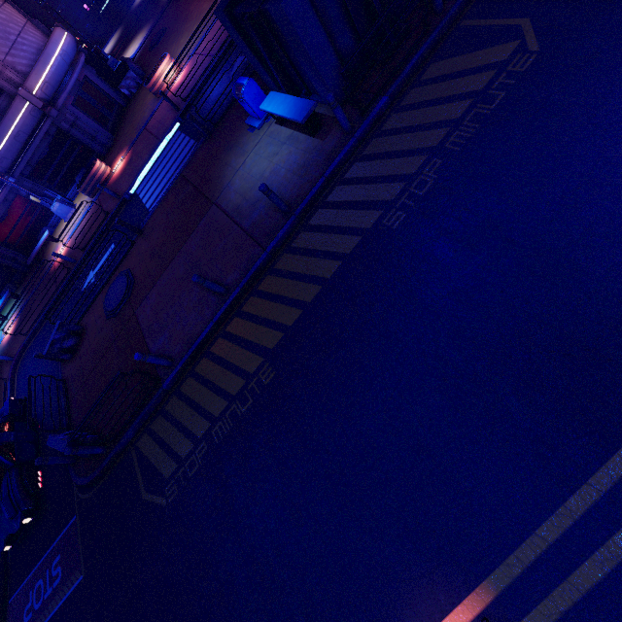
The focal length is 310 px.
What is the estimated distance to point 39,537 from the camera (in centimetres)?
1047

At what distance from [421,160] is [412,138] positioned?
0.77 meters

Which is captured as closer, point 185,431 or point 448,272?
point 448,272

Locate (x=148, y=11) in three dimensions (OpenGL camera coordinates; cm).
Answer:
(-1534, 2826, -2931)

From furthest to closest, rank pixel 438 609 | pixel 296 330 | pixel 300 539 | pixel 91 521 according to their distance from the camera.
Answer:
pixel 91 521 → pixel 296 330 → pixel 300 539 → pixel 438 609

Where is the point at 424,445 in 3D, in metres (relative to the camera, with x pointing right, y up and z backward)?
(1.84, -2.19, -5.07)

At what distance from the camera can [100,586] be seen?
811 cm

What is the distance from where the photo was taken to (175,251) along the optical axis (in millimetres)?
11344

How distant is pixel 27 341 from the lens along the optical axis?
17.5 m

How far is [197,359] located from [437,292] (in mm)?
6683

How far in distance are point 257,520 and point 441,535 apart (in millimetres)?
3580

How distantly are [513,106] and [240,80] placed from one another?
27.3 ft

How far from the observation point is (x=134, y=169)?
55.0 feet

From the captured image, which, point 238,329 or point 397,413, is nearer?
point 397,413

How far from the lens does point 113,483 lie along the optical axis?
923 centimetres

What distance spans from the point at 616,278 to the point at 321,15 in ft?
27.2

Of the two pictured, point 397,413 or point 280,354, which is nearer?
point 397,413

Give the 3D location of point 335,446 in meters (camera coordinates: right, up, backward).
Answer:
(0.47, -2.56, -5.87)

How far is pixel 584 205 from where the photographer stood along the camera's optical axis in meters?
4.93

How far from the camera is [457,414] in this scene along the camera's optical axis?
4.95 m

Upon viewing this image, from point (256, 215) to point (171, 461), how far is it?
7209 mm

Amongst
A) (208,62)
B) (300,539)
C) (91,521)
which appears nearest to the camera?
(300,539)

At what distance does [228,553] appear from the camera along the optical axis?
638 centimetres
